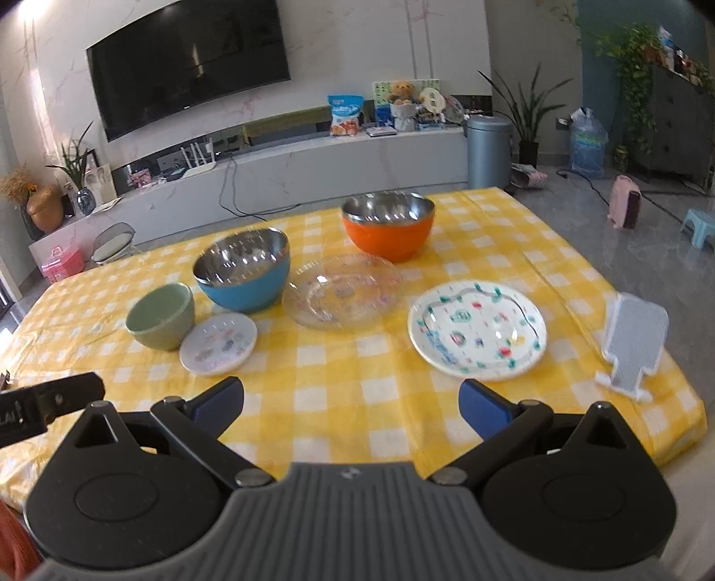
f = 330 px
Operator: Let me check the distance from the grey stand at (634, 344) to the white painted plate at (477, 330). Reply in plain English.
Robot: The distance separating the grey stand at (634, 344) and the white painted plate at (477, 330) is roughly 6.5 inches.
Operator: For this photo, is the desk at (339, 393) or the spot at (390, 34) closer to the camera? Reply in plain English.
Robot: Looking at the desk at (339, 393) and the spot at (390, 34), what sits nearer the lens is the desk at (339, 393).
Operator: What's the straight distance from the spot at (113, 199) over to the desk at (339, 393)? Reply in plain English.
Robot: Going straight from the spot at (113, 199) to the desk at (339, 393) covers 87.2 inches.
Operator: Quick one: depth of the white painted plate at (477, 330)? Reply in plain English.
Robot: The white painted plate at (477, 330) sits 12.6 inches from the camera.
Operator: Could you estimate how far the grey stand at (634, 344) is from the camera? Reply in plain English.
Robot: The depth of the grey stand at (634, 344) is 8.9 inches.
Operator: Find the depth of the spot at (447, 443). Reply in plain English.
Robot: The spot at (447, 443) has a depth from the camera of 9.3 inches.
